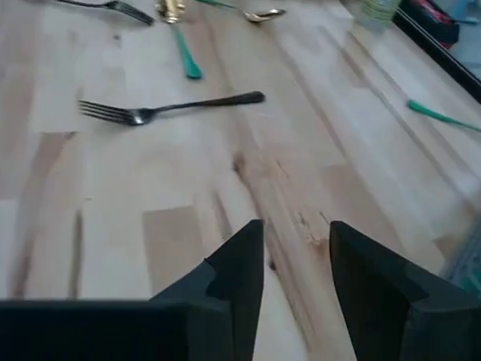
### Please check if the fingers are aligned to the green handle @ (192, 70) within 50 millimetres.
No

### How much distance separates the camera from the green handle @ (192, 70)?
409 millimetres

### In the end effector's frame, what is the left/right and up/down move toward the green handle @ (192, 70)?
106 millimetres to the left, 39 millimetres up

